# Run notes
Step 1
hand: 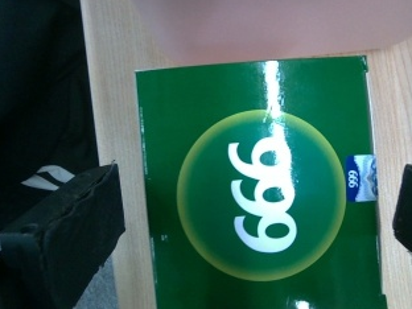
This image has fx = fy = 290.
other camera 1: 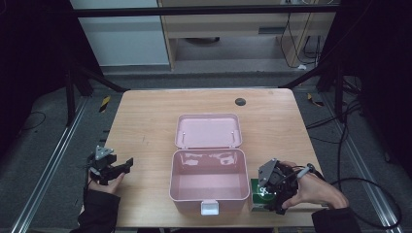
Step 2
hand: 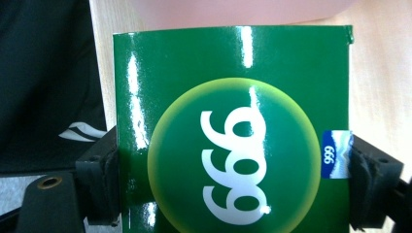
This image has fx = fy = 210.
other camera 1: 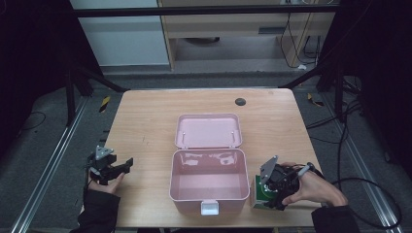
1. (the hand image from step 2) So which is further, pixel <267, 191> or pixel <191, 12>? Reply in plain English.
Pixel <191, 12> is more distant.
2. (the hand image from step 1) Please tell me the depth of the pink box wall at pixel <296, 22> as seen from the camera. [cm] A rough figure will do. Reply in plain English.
It's 12 centimetres away.
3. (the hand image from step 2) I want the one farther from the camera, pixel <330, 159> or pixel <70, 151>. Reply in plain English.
Pixel <70, 151>, it's more distant.
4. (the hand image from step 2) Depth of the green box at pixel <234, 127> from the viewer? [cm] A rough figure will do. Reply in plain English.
6 centimetres, roughly.
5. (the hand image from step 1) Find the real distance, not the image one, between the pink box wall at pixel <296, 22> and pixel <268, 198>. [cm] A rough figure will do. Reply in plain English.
It comes to 8 centimetres.
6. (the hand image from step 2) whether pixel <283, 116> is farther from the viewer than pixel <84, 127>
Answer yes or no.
No
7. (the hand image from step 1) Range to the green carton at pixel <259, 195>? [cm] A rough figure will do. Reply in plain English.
Around 9 centimetres.
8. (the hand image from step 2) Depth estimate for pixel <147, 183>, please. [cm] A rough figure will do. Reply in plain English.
6 centimetres.
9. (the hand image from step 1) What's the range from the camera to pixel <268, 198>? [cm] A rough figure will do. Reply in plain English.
Somewhere near 9 centimetres.
